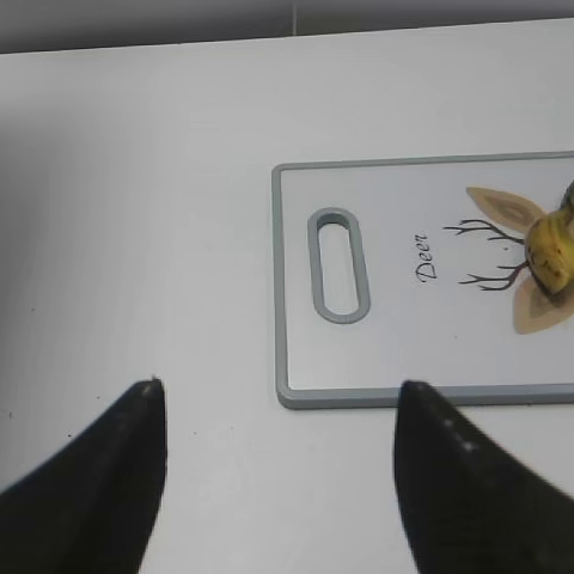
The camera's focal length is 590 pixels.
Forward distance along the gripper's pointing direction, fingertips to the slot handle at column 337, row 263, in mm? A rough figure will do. Approx. 316 mm.
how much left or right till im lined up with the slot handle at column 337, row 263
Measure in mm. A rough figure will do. Right by 47 mm.
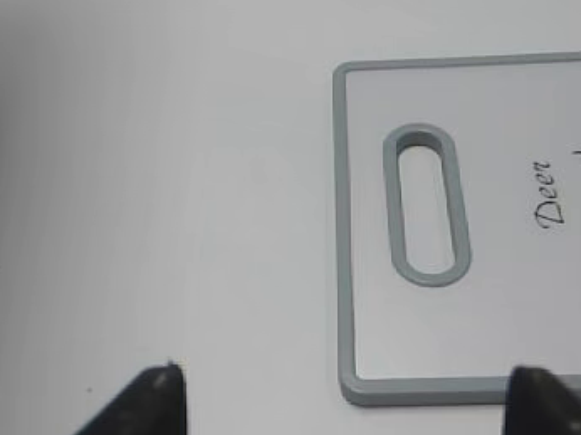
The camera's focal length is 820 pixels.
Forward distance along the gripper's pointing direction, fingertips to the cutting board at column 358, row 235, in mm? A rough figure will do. Approx. 297 mm.
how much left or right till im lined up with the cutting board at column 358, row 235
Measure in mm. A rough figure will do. Right by 11 mm.
